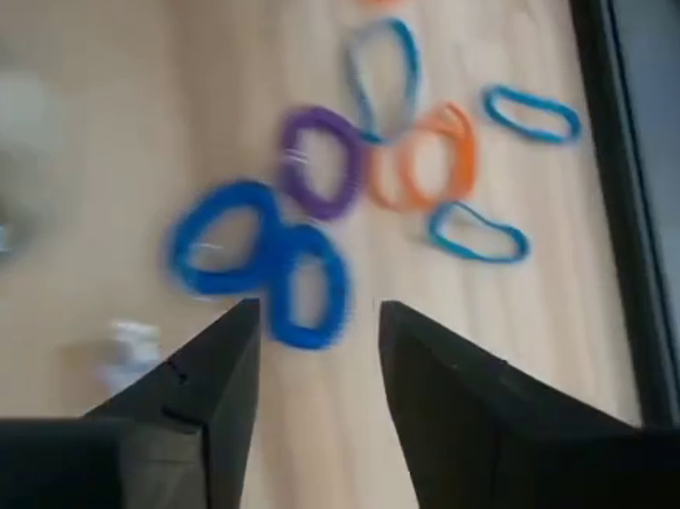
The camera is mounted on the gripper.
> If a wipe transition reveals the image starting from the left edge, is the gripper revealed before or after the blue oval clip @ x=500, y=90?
before
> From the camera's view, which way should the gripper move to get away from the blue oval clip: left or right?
left
